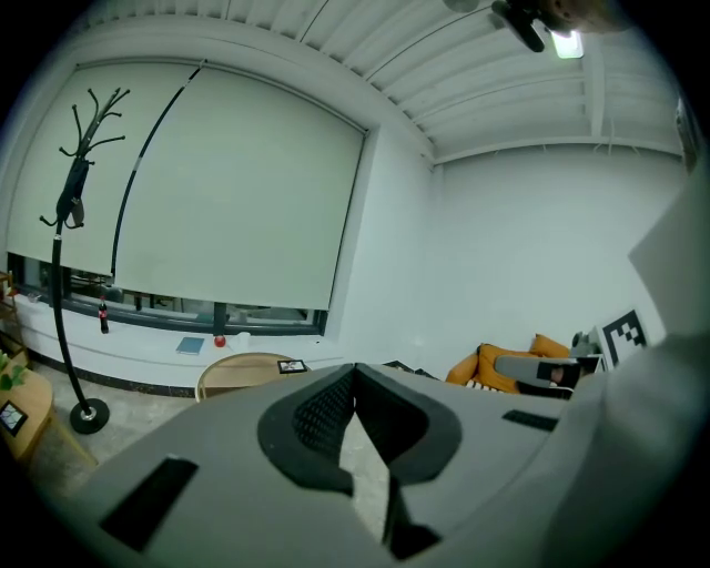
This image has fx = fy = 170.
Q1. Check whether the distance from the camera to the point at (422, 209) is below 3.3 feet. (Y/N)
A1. N

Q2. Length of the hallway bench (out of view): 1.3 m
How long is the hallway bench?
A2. The hallway bench is 1.3 m long.

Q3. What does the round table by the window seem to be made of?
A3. It seems to be made of light wood.

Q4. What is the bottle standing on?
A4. The bottle is standing on the window ledge.

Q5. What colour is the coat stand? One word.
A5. Black

